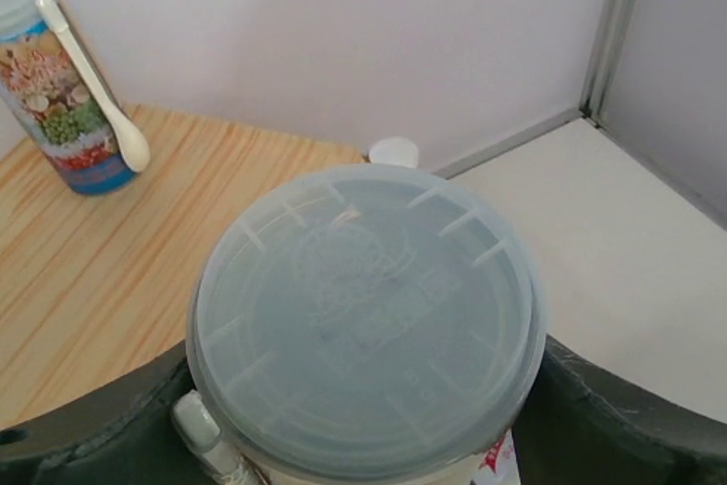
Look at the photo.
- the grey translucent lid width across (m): 0.061
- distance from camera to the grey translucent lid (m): 0.096
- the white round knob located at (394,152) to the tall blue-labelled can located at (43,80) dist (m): 0.227
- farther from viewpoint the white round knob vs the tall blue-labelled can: white round knob
